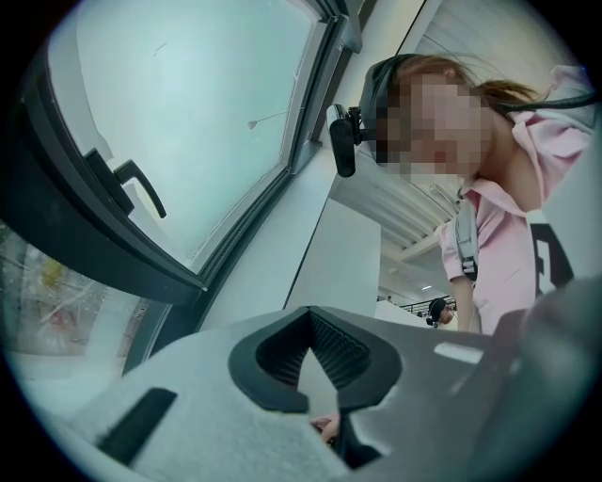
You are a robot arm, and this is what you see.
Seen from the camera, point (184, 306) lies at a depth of 347 mm.
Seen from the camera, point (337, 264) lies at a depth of 693 mm.
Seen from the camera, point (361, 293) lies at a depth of 659 mm.
